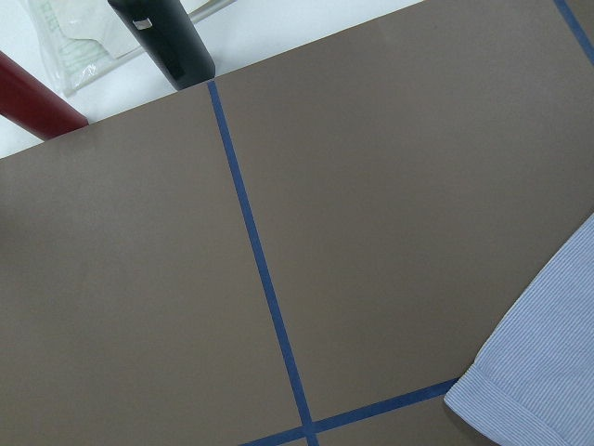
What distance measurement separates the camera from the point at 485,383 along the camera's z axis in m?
0.388

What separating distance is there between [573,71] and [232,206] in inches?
15.30

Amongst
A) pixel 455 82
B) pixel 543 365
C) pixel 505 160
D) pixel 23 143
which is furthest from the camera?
pixel 23 143

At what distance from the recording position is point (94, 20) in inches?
27.61

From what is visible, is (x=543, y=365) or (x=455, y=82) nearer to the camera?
(x=543, y=365)

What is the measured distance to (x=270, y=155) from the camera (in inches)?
18.97

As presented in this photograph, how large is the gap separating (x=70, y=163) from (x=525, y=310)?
1.717ft

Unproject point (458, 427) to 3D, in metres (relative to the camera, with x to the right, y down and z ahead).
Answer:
(0.144, 0.181, 0.385)

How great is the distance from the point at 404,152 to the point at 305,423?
288 mm

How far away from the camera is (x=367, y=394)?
1.325ft

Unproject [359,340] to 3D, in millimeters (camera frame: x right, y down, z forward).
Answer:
(60, 111, 417)

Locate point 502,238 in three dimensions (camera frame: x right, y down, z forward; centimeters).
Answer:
(20.0, 1.2, 42.1)

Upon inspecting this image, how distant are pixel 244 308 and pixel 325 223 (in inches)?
4.75

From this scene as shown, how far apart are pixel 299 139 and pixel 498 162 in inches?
8.25

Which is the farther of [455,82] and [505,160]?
[455,82]

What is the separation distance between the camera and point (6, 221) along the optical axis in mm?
514

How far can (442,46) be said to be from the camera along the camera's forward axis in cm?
48.2

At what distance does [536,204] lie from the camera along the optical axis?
0.424 m

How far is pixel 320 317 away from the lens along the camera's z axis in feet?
1.406

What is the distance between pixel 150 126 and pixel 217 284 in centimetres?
21.1

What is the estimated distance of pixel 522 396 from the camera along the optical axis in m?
0.380

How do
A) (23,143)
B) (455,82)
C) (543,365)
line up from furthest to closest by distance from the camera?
(23,143) > (455,82) > (543,365)

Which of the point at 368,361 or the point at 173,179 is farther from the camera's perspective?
the point at 173,179
